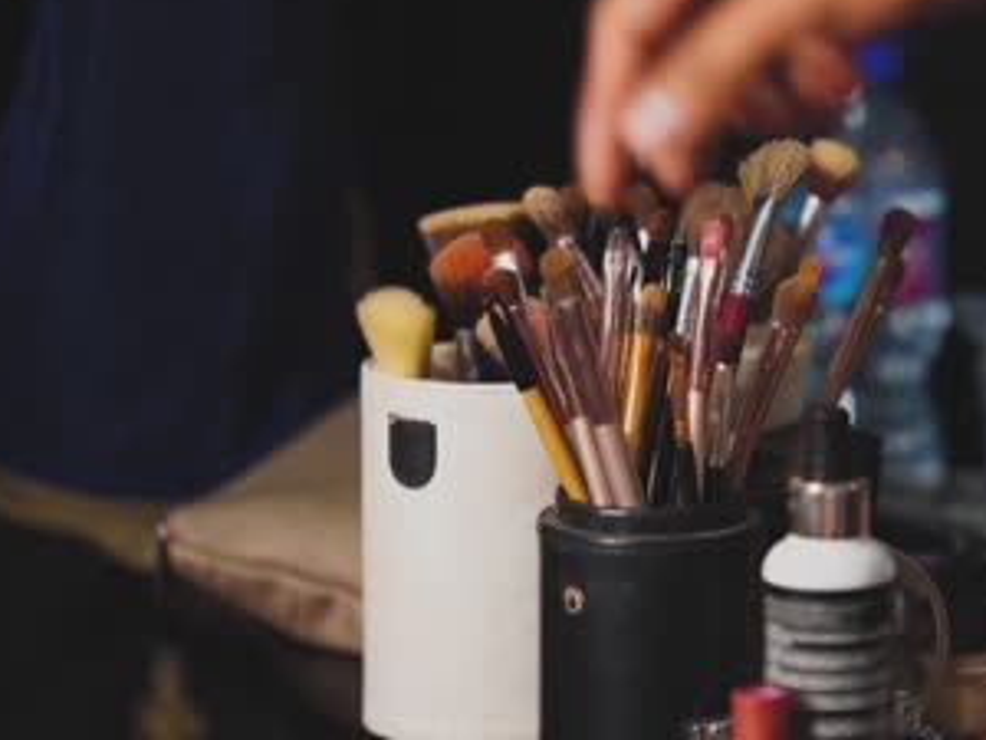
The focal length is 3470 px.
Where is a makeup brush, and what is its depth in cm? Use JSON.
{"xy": [744, 277], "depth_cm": 106.6}
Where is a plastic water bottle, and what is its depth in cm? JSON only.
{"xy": [921, 281], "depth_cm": 173.4}
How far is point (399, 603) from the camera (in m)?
1.09
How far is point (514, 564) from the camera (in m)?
1.07
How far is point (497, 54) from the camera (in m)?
1.63
